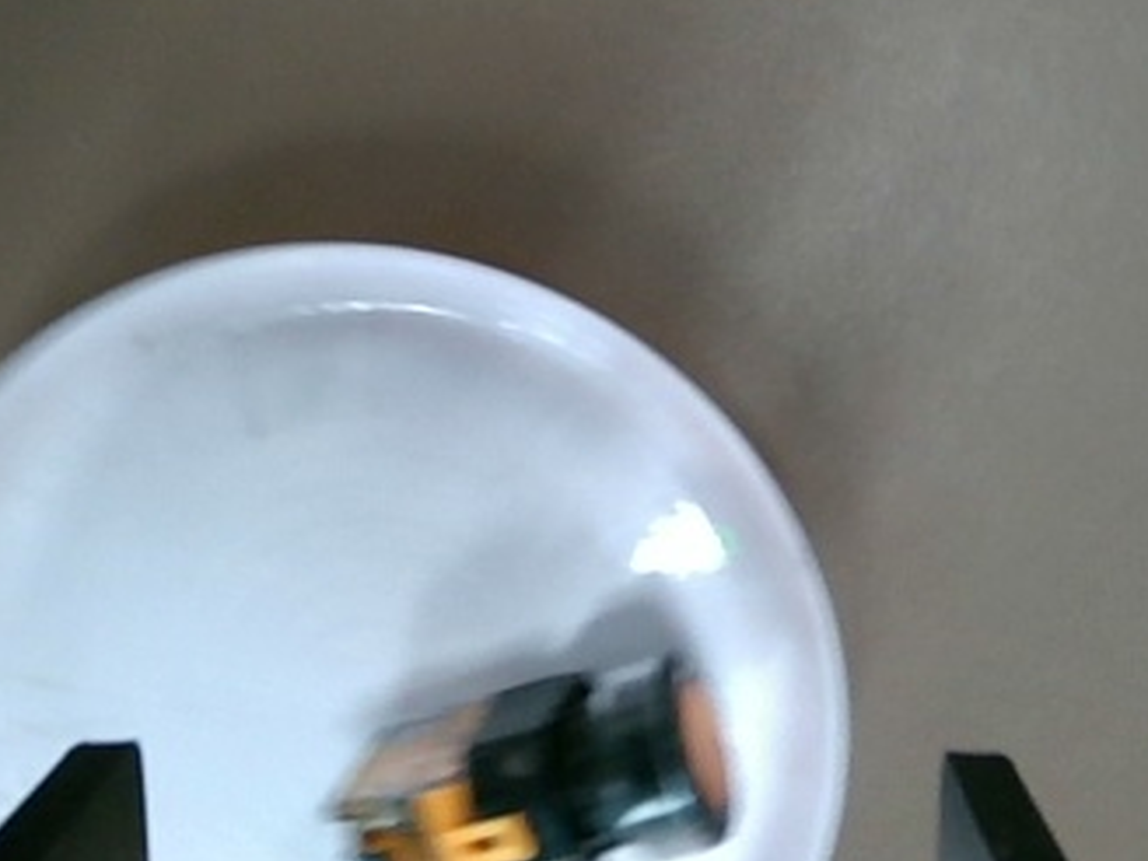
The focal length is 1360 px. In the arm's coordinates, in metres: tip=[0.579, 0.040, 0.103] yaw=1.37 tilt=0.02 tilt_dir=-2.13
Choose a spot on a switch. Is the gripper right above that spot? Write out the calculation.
Switch: at (544, 785)
Going straight down, the gripper lands at: (596, 546)
Offset right in the picture ≈ -0.008 m
Offset up in the picture ≈ -0.033 m
Picture right, in the arm's axes = (cos(yaw), sin(yaw)) = (cos(1.37), sin(1.37)) = (0.199, 0.980)
Picture up, in the arm's axes = (-sin(yaw), cos(yaw)) = (-0.980, 0.199)
Move = offset right × picture right + offset up × picture up = -0.008 × (0.199, 0.980) + (-0.033) × (-0.980, 0.199) = (0.031, -0.014) m
Goal = tip + move = (0.579, 0.040) + (0.031, -0.014) = (0.610, 0.026) m
Distance to move = √(0.031² + (-0.014)²) = 0.034 m
Lined up (within 0.02 m)? 0.034 ≥ 0.02, so no
